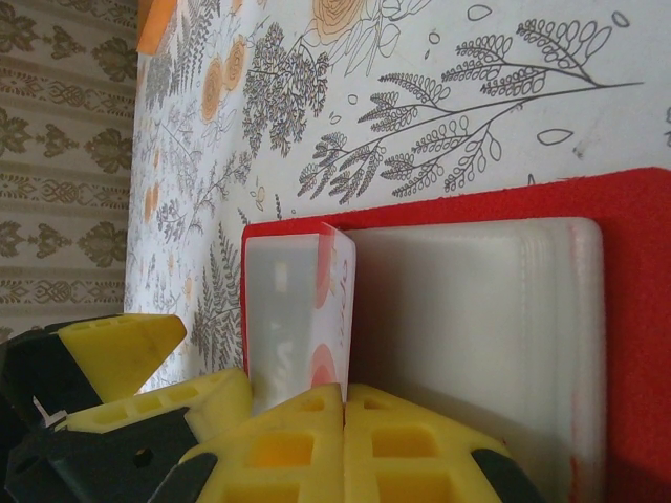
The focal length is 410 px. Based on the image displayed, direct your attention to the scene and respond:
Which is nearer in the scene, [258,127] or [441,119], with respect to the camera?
[441,119]

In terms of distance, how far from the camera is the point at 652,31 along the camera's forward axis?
64 mm

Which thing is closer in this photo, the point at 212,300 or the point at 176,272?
the point at 212,300

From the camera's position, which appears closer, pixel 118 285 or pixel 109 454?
pixel 109 454

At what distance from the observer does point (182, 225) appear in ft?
0.991

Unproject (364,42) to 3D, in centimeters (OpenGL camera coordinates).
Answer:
(0.8, 6.5, -12.7)

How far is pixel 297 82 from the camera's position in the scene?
16.3cm

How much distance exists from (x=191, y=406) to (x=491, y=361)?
0.104 m

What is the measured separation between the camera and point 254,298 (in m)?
0.166

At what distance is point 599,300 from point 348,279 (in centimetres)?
5.1

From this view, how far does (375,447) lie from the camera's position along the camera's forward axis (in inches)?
2.78

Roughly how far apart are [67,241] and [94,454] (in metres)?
0.563

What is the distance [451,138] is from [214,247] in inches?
6.87

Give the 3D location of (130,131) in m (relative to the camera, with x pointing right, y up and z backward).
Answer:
(-0.321, 0.185, -0.626)

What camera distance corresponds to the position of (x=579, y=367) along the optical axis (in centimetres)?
6.3

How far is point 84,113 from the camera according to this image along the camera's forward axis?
0.592 metres

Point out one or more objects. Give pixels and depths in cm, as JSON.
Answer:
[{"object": "credit card", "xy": [338, 298], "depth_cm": 10.6}]

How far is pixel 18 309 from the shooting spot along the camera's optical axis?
541 millimetres
